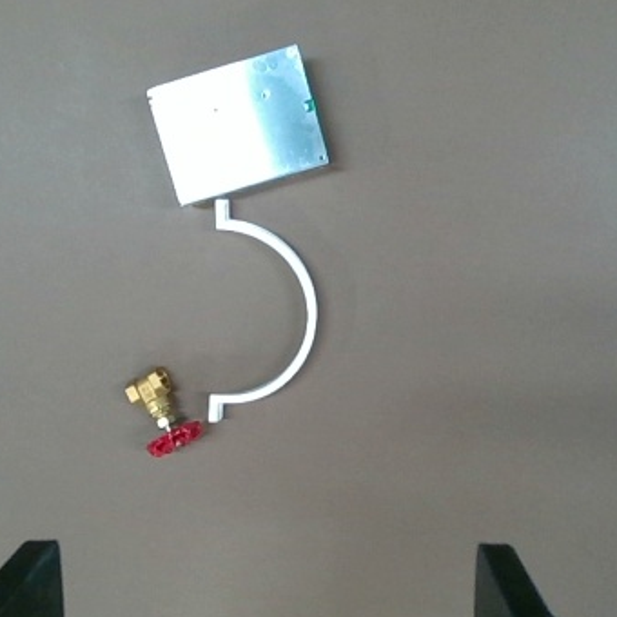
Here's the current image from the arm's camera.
<question>How wide must the gripper open to fit around the shiny square metal plate @ (236, 122)?
[a] 210 mm
[b] 129 mm</question>
<answer>b</answer>
<question>what is distance of the shiny square metal plate @ (236, 122) to the camera
[a] 577 mm
[b] 840 mm
[c] 1222 mm
[d] 397 mm</question>
<answer>a</answer>
